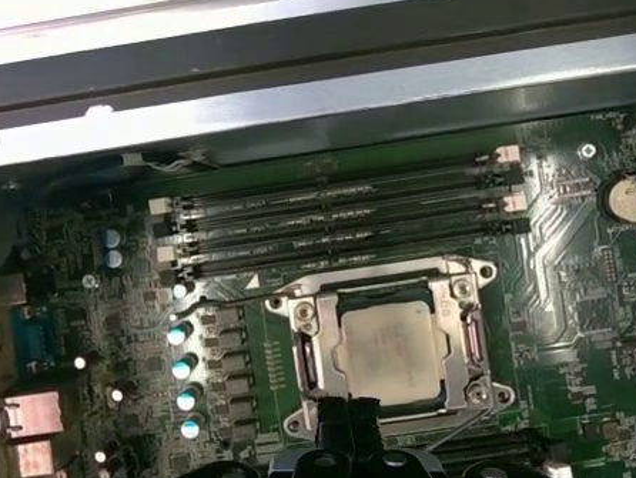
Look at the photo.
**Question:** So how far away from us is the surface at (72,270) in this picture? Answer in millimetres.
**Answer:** About 255mm.

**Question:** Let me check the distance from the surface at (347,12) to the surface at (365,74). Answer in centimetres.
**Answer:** About 1.2cm.

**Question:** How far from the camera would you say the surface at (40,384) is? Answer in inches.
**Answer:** About 9.3in.

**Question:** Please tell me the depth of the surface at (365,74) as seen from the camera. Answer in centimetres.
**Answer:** About 10.2cm.

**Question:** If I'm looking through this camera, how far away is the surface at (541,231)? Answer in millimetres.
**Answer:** About 251mm.

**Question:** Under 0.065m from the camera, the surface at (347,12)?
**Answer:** No.

